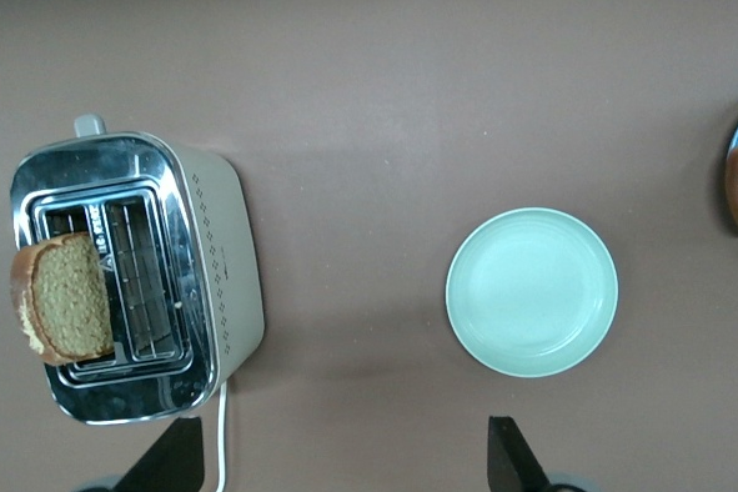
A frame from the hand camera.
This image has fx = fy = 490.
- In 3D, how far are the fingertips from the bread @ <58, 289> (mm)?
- The gap from the gripper tips to the bread @ <58, 289> is around 332 millimeters.
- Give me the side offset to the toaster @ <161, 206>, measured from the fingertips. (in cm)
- To line the gripper up with the toaster @ <161, 206>, it needs to move 17.1 centimeters left.
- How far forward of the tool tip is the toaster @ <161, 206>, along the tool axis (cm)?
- The approach-axis offset between the TCP and the toaster @ <161, 206> is 24.6 centimeters.
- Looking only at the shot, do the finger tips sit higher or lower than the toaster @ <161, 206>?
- In the shot, the finger tips appear lower than the toaster @ <161, 206>.
